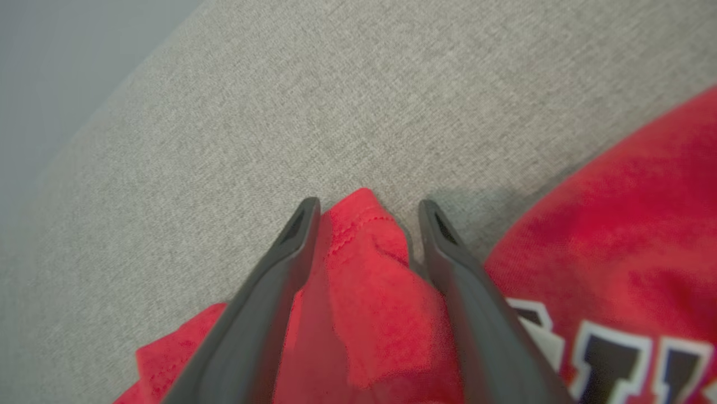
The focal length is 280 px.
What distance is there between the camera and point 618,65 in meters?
0.090

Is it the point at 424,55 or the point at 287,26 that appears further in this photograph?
the point at 287,26

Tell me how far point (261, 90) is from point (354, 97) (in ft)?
0.159

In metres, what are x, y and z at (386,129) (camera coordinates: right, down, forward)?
(0.011, -0.025, 0.108)

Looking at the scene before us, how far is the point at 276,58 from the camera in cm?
13.2

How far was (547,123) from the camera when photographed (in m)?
0.093

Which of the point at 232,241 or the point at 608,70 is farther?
the point at 232,241

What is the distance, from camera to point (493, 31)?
0.340ft

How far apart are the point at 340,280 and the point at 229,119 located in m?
0.094

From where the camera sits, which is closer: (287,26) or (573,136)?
(573,136)

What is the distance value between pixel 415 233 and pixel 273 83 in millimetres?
95

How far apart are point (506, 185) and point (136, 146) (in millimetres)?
187

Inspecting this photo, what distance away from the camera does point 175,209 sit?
5.22 inches

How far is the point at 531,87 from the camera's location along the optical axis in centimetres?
9.6

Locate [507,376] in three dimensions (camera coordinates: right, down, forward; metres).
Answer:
(0.030, 0.037, 0.053)

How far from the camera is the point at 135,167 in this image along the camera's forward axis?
14.7 cm

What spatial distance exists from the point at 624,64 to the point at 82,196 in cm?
27.4

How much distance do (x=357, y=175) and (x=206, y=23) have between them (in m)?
0.135

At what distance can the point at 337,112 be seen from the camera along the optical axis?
116mm

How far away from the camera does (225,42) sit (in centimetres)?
14.5

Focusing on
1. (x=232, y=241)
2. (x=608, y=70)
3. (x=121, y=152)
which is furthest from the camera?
(x=121, y=152)

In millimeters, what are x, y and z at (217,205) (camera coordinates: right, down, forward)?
(-65, 6, 125)

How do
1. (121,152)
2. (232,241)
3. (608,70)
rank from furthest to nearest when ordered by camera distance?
1. (121,152)
2. (232,241)
3. (608,70)
